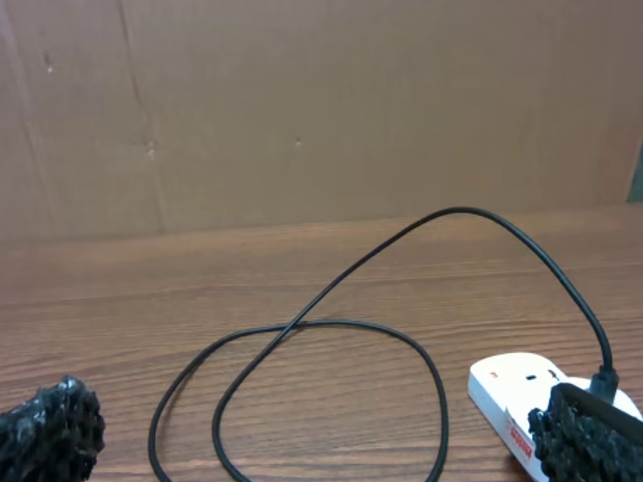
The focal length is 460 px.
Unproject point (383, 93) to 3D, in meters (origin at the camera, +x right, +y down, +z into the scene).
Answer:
(0.079, -0.189, 0.578)

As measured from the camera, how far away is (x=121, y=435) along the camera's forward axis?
1.061 feet

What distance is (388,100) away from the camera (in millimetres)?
582

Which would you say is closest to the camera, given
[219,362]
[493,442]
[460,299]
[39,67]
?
[493,442]

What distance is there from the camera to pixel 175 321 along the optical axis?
44.5cm

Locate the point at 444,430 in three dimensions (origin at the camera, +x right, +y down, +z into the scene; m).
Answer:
(0.084, 0.130, 0.310)

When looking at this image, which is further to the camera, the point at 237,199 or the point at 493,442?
the point at 237,199

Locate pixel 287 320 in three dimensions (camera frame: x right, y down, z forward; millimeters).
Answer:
(-32, 76, 439)

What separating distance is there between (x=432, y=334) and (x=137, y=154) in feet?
1.430

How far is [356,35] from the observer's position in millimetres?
549

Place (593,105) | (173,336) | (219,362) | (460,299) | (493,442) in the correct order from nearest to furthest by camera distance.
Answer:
(493,442) → (219,362) → (173,336) → (460,299) → (593,105)

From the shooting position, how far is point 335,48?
1.819 feet

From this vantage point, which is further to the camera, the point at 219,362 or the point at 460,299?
the point at 460,299

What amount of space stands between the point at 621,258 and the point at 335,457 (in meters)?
0.416

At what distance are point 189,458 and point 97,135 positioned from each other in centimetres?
44.5

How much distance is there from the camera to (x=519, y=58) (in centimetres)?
56.6

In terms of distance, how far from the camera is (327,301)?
0.464m

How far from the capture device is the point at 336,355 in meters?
0.389

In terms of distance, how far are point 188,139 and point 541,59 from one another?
463 millimetres

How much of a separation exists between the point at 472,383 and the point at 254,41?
0.451 m

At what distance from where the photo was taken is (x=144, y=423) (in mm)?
331

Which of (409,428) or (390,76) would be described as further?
(390,76)

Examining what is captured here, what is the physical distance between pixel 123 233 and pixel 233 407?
38.9cm
